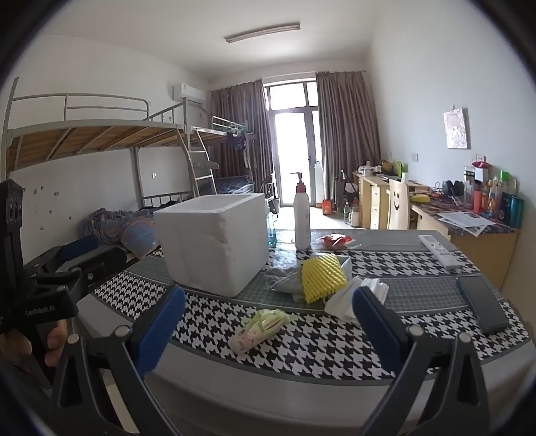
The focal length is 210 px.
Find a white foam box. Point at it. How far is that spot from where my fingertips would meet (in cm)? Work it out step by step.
Where the fingertips would meet: at (270, 285), depth ≈ 12.9 cm
White foam box: at (214, 241), depth ≈ 32.6 cm
Forward = object depth - fingertip depth = 32.6 - 12.9 = 19.7 cm
Right of the fingertips ≈ -8.8 cm
Down from the fingertips ≈ -1.5 cm
Distance = sqrt(forward^2 + right^2 + down^2) = sqrt(19.7^2 + (-8.8)^2 + (-1.5)^2) = 21.6 cm
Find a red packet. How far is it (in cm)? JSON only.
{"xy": [333, 240], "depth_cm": 51.5}
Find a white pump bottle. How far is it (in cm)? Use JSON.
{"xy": [302, 215], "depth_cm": 50.4}
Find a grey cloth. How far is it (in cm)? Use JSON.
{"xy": [285, 282], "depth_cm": 35.0}
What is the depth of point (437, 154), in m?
1.273
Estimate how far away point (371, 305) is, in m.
0.086
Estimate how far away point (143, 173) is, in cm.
249.7
